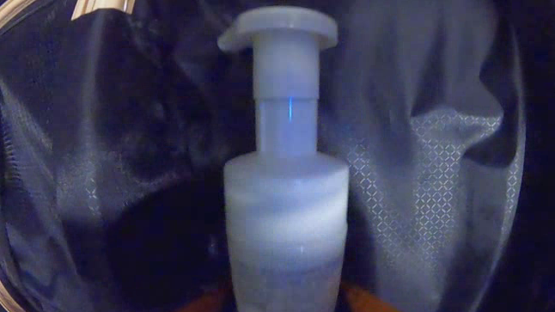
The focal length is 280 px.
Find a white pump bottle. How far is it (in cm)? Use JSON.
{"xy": [284, 180], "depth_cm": 7.4}
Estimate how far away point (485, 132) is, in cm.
11.9
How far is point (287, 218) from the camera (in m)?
0.075
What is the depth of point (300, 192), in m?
0.074
